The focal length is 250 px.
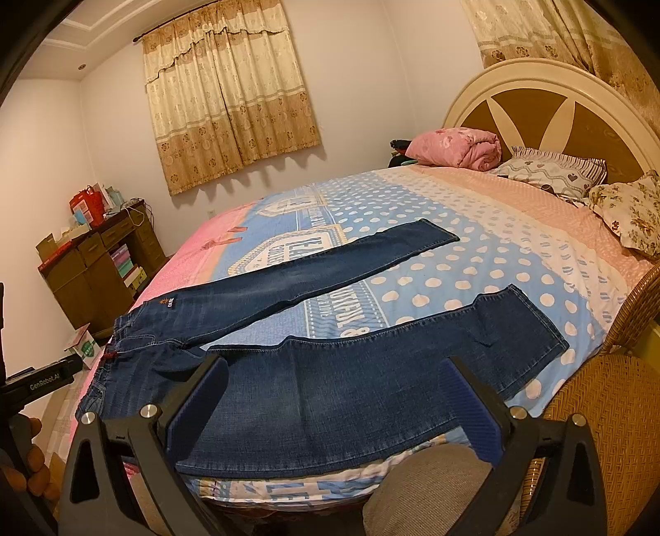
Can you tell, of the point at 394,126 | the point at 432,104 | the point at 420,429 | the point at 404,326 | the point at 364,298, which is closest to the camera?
the point at 420,429

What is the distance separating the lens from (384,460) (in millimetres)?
237

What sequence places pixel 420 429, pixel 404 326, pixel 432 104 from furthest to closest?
pixel 432 104 → pixel 404 326 → pixel 420 429

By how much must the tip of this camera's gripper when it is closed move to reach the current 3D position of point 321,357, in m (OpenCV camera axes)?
(-0.018, 0.069, 0.224)

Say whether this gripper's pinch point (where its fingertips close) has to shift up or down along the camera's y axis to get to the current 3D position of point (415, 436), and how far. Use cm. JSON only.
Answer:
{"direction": "down", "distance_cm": 14.2}

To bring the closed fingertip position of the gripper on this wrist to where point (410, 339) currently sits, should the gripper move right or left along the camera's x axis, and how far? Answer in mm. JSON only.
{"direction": "right", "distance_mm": 113}

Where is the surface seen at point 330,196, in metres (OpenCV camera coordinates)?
(-0.012, -0.420, 1.171)

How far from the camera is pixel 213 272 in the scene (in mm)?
669

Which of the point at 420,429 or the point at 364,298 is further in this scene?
the point at 364,298

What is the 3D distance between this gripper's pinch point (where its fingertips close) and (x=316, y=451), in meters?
0.204

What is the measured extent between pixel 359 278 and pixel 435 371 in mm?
262

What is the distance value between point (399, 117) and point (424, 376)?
2560 mm

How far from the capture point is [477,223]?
630 mm

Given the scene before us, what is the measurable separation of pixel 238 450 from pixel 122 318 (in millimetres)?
540

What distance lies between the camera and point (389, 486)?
199 mm

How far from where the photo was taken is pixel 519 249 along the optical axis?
0.474 m

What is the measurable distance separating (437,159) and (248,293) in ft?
4.402

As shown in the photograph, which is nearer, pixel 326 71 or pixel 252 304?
pixel 252 304

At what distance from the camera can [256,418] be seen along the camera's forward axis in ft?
0.941

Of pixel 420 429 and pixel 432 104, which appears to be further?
pixel 432 104

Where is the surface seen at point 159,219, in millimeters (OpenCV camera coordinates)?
(-1798, -672, 2114)

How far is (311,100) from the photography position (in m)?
1.873

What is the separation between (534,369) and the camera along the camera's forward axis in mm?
255

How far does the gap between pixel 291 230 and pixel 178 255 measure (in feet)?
1.643

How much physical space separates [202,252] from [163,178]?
1.893 meters

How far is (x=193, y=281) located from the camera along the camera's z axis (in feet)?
2.092

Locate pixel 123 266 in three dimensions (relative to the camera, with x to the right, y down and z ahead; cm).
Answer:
(-176.3, -14.2, 158.3)
